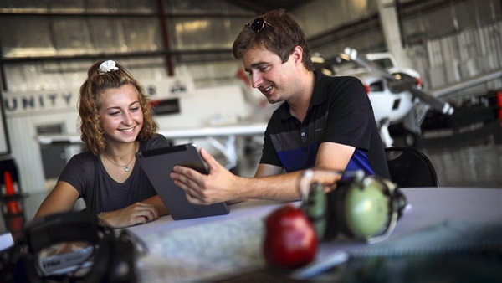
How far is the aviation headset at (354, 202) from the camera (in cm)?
81.1
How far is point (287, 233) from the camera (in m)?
0.697
